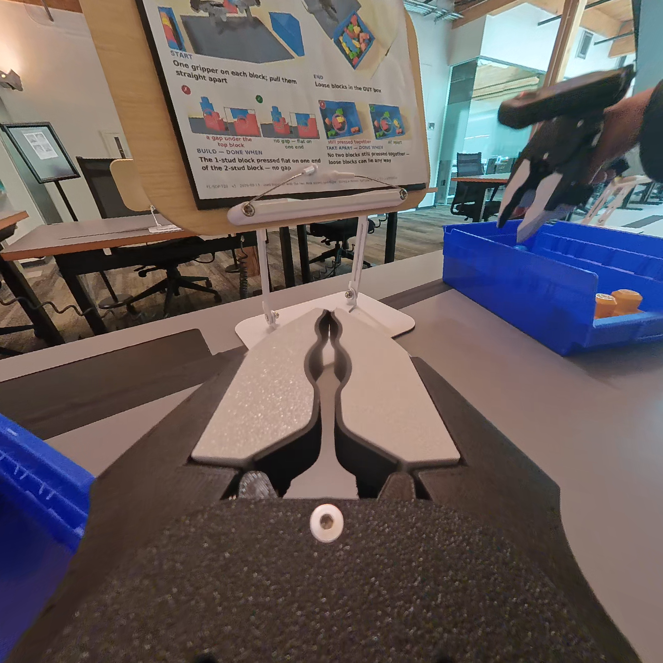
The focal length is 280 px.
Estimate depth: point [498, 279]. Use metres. approximately 0.393 metres
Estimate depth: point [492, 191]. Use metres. approximately 3.353 metres
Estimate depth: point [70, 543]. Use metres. approximately 0.146 metres
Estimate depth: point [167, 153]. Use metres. approximately 0.233 metres
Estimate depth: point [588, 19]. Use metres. approximately 4.610 metres
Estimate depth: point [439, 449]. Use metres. approximately 0.066 metres
